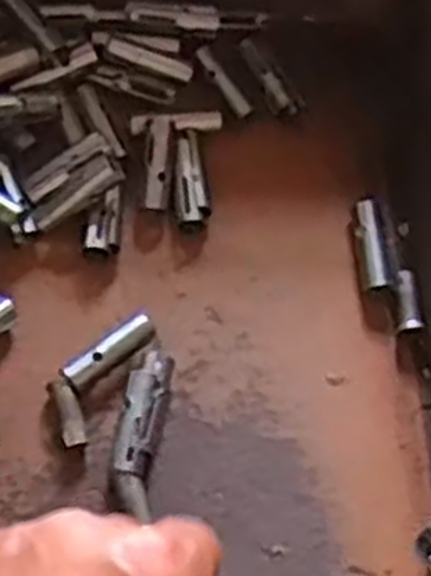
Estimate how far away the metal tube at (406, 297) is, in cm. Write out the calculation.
Edges: (405, 269), (410, 332)
Physical size: about 2.4 cm
Apparent size = sqrt((410 - 405)^2 + (332 - 269)^2) = 63 px
Focal length: about 1050 px
Distance = focal length * physical size / apparent size = 1050 * 2.4 / 63 = 40.0 cm
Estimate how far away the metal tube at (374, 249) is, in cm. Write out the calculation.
Edges: (364, 198), (381, 289)
Physical size: about 3.6 cm
Apparent size = sqrt((381 - 364)^2 + (289 - 198)^2) = 93 px
Distance = focal length * physical size / apparent size = 1050 * 3.6 / 93 = 40.6 cm
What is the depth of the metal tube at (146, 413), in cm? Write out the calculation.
Edges: (158, 348), (129, 474)
Physical size: about 4.5 cm
Apparent size = sqrt((158 - 129)^2 + (474 - 348)^2) = 129 px
Distance = focal length * physical size / apparent size = 1050 * 4.5 / 129 = 36.6 cm
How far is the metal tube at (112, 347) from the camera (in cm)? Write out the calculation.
Edges: (67, 381), (151, 321)
Physical size: about 3.8 cm
Apparent size = sqrt((151 - 67)^2 + (381 - 321)^2) = 103 px
Distance = focal length * physical size / apparent size = 1050 * 3.8 / 103 = 38.7 cm
